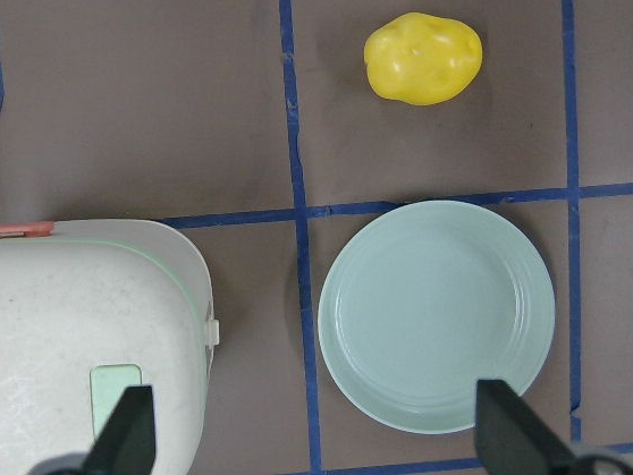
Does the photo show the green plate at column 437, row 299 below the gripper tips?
no
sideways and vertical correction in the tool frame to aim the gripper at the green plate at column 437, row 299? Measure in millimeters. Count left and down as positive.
(-130, 59)
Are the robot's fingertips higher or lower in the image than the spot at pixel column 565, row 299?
lower
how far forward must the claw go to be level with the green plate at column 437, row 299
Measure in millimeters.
292
